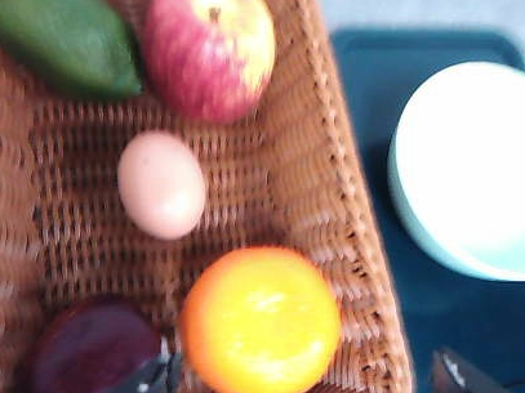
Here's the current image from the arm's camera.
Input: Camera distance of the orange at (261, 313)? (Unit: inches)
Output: Looks like 10.6 in.
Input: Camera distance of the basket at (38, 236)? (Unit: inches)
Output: Looks like 12.0 in.
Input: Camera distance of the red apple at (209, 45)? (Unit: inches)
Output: Looks like 11.4 in.
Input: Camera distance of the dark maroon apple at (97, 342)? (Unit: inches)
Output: Looks like 9.6 in.
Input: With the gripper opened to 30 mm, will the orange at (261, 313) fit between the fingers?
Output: nope
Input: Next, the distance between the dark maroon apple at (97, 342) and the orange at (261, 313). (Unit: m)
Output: Roughly 0.071 m in a straight line.
